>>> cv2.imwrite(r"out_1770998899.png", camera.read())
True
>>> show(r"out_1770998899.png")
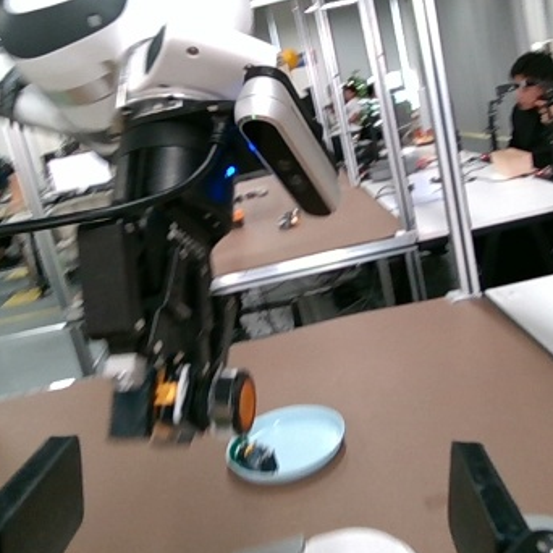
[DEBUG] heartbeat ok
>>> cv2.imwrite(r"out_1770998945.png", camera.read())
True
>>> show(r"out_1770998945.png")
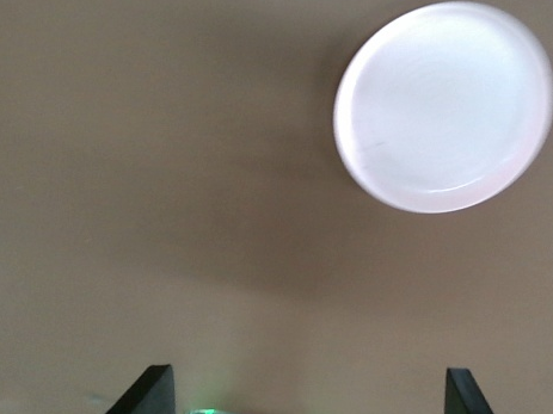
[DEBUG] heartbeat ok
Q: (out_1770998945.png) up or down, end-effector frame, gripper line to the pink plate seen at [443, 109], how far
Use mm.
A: up by 121 millimetres
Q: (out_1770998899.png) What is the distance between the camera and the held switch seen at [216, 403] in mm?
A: approx. 384 millimetres
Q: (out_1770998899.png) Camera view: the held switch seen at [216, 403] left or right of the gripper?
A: left
